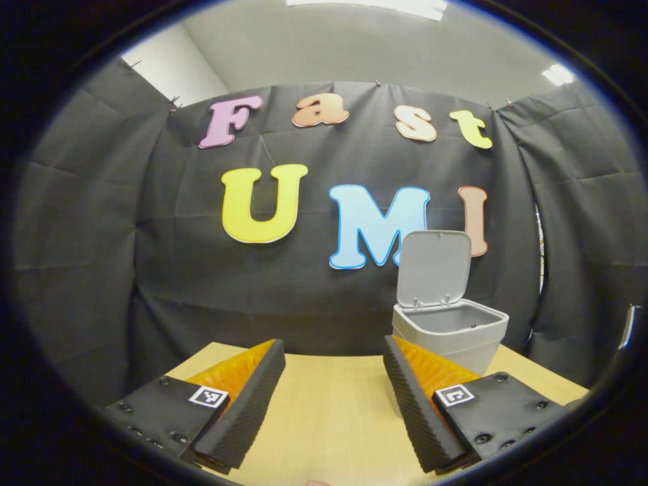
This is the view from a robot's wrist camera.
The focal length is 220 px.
Quick one: depth of the spot at pixel x=150, y=209 in mm?
Answer: about 743 mm
What distance is the bin at x=450, y=334 from the camera at in mm?
Answer: about 281 mm
Can you measure the bin at x=450, y=334 to the spot at pixel x=345, y=117 in mm?
Answer: about 920 mm
